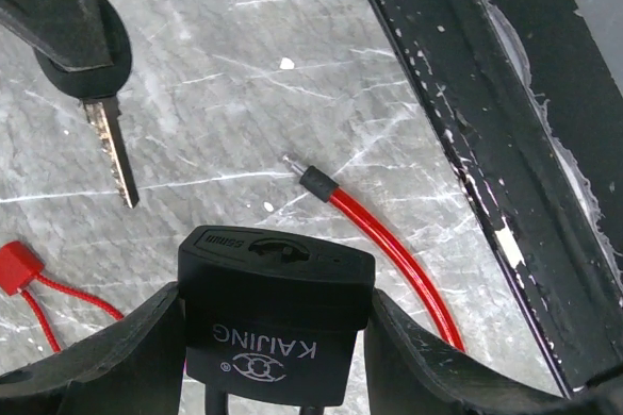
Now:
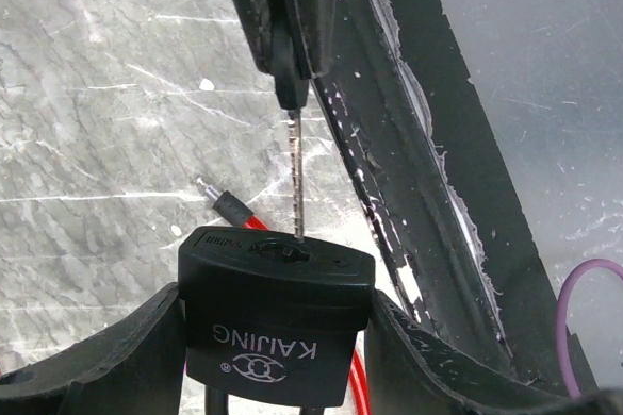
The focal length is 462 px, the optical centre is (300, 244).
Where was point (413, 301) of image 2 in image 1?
[515, 266]
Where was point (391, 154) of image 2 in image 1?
[483, 110]
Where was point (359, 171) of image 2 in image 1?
[447, 132]
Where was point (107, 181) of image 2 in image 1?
[205, 166]
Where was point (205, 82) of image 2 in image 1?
[285, 61]
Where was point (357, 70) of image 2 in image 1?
[440, 24]
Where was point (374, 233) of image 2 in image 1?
[467, 196]
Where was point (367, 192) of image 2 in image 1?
[458, 153]
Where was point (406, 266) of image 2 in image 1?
[505, 229]
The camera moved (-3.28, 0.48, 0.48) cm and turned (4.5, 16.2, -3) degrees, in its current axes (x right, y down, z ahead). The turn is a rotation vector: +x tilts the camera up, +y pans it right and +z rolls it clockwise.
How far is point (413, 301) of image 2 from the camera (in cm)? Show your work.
Match in image 1: (515, 266)
Lens distortion: small
Corrected for the turn = (515, 266) rotated by (-4.5, -16.2, 3) degrees = (370, 307)
Parallax in x = 370 - 413 = -43 px
Pixels from centre = 370 - 300 = 70 px
Depth = (focal length × move right - pixels from centre × move ahead) / parallax = (462 × (-3.28) - 70 × 0.48) / (-43) = (-1515.36 - 33.6) / (-43) = -1548.96 / (-43) = 36.0 cm
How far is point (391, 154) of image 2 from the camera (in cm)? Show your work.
Match in image 1: (483, 110)
Lens distortion: small
Corrected for the turn = (483, 110) rotated by (-4.5, -16.2, 3) degrees = (347, 162)
Parallax in x = 347 - 391 = -44 px
Pixels from centre = 347 - 300 = 47 px
Depth = (focal length × move right - pixels from centre × move ahead) / parallax = (462 × (-3.28) - 47 × 0.48) / (-44) = (-1515.36 - 22.56) / (-44) = -1537.92 / (-44) = 35.0 cm
